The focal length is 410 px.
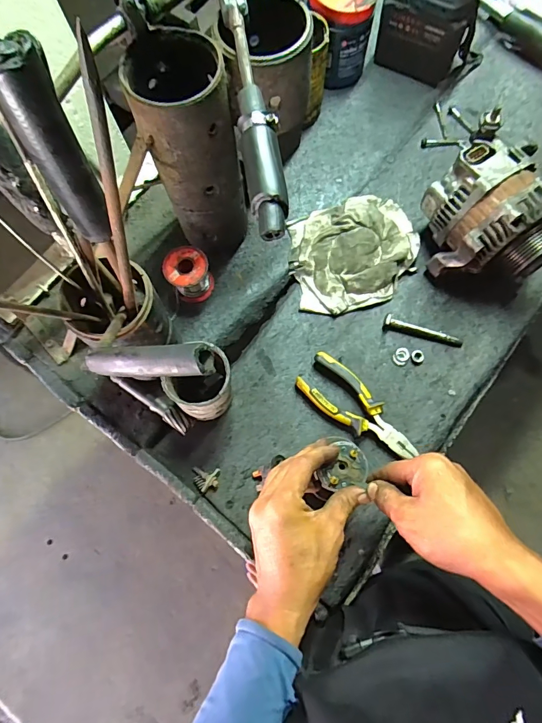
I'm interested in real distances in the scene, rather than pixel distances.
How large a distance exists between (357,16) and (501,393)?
1252mm

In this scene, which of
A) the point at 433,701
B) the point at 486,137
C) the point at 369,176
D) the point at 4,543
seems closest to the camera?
the point at 433,701

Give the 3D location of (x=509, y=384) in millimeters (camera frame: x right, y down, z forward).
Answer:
(831, 81, 1410)

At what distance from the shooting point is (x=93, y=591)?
1.22 metres

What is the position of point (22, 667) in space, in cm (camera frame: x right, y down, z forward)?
(-71.9, 88.4, 117.1)

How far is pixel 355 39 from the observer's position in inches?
22.26

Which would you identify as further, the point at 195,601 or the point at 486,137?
the point at 195,601

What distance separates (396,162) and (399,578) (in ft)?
1.81

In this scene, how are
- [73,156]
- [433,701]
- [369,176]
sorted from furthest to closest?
[369,176]
[433,701]
[73,156]

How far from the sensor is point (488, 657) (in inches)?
11.24

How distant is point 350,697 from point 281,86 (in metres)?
0.50

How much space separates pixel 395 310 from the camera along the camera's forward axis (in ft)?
1.78

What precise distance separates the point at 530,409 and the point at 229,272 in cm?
126.1

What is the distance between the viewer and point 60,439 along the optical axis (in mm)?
1336

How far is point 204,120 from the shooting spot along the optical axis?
14.12 inches

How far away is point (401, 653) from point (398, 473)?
136 millimetres

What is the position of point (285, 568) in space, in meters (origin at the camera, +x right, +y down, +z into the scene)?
(0.012, 0.173, 0.338)

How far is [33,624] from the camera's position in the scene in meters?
1.19

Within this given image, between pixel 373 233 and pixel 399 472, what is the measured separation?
0.33m

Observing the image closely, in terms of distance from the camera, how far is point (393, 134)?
1.983ft

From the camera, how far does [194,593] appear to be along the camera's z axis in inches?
45.96

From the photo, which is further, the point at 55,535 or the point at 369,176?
the point at 55,535
